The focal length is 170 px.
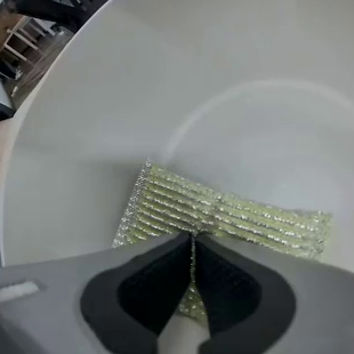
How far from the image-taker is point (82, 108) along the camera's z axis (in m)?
0.109

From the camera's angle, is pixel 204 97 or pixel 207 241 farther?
pixel 204 97

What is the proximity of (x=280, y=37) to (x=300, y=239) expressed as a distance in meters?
0.158

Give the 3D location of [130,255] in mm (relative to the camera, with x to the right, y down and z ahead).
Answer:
(-22, 37, 80)

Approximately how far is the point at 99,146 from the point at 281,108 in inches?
5.66

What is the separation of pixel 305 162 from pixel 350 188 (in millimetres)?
38

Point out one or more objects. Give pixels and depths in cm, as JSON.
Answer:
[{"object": "yellow-silver scrub cloth", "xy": [238, 218], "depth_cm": 12.0}]

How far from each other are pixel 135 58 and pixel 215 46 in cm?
6.4

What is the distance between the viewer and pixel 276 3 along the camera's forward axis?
75 mm

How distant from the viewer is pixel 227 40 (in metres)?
0.106

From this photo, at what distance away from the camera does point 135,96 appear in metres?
0.124

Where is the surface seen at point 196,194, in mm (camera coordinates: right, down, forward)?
(14, 13, 127)

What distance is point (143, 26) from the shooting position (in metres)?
0.095

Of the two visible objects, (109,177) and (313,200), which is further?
(109,177)

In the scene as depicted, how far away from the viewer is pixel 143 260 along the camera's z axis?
7.4 centimetres

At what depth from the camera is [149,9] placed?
87mm

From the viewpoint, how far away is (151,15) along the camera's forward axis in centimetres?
9.1
